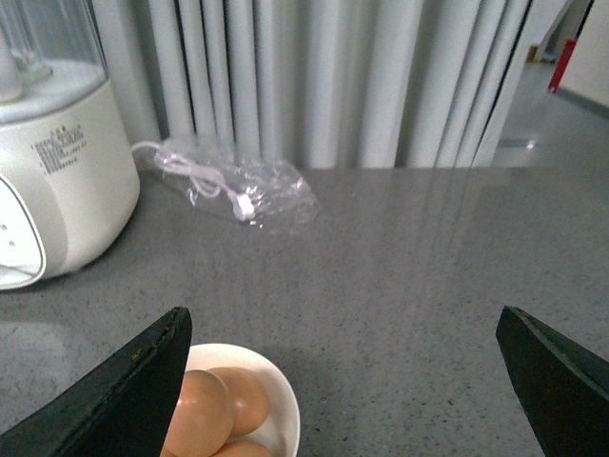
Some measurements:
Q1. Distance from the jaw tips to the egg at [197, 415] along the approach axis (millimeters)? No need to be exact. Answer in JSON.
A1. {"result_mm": 47}

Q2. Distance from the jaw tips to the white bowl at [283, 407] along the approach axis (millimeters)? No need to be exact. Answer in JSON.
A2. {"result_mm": 76}

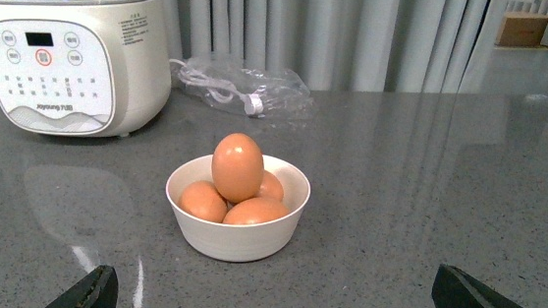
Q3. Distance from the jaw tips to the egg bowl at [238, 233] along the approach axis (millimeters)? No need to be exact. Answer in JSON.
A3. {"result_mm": 148}

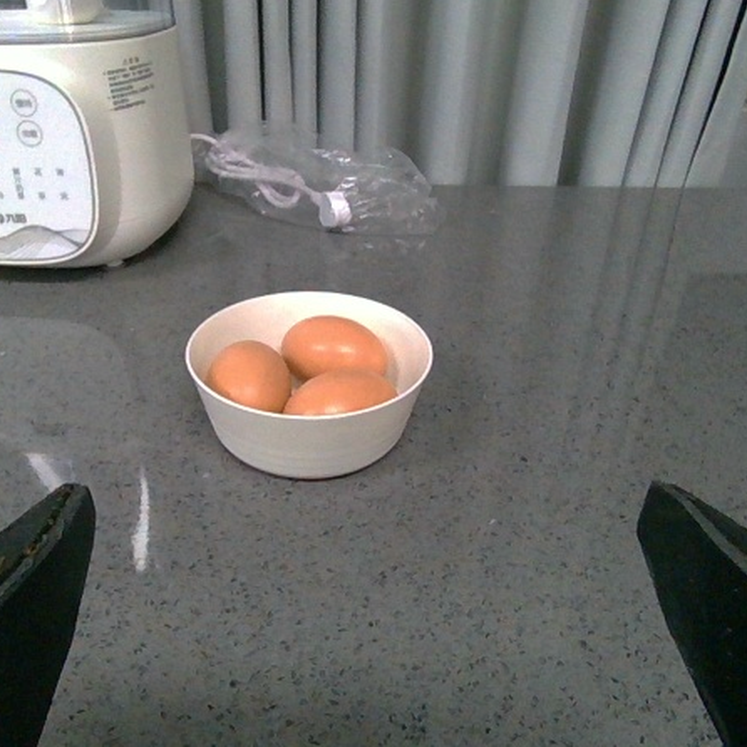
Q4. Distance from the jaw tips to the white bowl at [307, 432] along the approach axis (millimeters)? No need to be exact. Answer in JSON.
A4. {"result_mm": 147}

